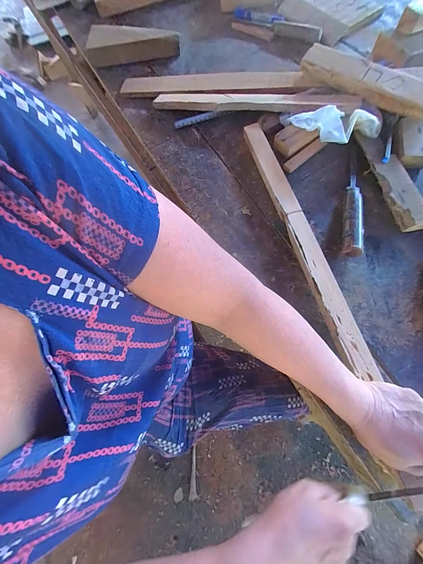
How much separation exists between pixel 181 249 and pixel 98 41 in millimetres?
848

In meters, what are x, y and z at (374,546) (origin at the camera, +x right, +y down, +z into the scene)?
(0.534, 0.867, 0.826)

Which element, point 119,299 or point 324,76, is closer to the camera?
point 119,299

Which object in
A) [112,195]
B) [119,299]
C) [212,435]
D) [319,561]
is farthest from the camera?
[212,435]

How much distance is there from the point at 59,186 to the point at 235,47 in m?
0.743

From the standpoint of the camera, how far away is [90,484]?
7.44 inches

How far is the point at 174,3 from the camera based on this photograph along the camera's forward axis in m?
0.742

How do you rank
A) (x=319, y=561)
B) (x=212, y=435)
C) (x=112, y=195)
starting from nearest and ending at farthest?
(x=112, y=195) < (x=319, y=561) < (x=212, y=435)

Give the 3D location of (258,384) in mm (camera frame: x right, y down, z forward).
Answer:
(85, 186, 459)

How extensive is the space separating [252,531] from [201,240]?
0.938 ft

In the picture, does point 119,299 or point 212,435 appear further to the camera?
point 212,435

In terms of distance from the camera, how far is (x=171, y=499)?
0.912 metres

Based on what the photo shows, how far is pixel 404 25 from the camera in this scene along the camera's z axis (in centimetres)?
54.5

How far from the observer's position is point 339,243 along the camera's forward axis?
1.389 ft

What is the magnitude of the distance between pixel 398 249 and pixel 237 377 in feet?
1.154

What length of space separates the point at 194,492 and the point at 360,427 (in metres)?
0.895

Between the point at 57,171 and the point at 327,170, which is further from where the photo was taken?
the point at 327,170

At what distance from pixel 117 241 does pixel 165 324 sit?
0.358ft

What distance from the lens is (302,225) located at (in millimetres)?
423

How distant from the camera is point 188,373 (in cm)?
40.9

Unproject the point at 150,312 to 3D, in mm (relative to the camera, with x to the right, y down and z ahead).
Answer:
(-52, 26, 215)

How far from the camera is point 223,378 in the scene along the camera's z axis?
458mm

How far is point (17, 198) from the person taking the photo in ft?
0.393
